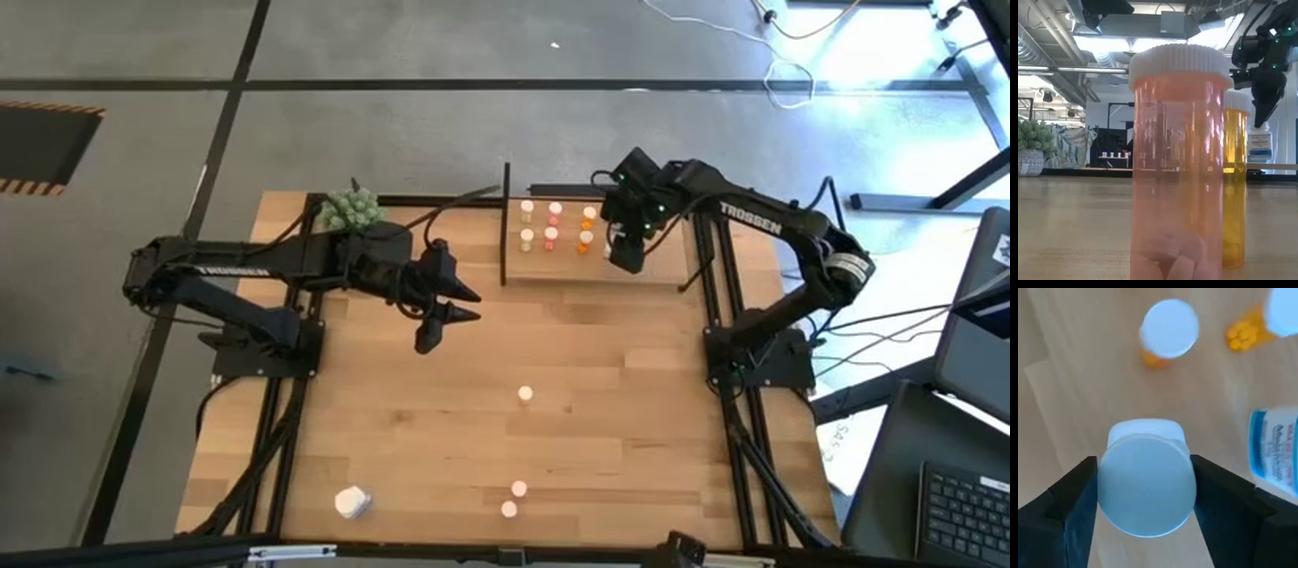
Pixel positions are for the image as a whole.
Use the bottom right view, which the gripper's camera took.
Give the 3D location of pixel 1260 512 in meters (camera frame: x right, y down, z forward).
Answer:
(0.025, 0.021, 0.067)

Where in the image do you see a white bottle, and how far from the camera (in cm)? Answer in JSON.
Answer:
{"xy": [1146, 483], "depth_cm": 8.5}

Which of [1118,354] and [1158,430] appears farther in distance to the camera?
[1118,354]

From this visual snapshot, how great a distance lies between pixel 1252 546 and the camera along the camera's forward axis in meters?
0.067

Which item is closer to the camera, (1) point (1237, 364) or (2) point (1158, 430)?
(2) point (1158, 430)

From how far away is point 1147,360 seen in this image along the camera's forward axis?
0.171 metres

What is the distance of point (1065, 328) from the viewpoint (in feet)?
0.541

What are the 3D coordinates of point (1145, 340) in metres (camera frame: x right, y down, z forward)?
(-0.006, -0.041, 0.118)

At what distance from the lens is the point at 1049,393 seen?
0.688 feet

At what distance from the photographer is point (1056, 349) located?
0.542 ft

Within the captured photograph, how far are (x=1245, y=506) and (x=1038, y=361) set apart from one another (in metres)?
0.202

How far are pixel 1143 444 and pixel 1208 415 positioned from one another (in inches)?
4.08

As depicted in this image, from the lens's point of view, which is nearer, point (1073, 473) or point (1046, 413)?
point (1073, 473)

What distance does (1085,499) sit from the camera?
7.6 cm

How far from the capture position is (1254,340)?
171 millimetres

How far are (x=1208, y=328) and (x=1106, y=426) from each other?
0.095m

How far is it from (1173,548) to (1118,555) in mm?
69

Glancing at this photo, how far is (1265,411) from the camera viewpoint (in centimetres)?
17.4
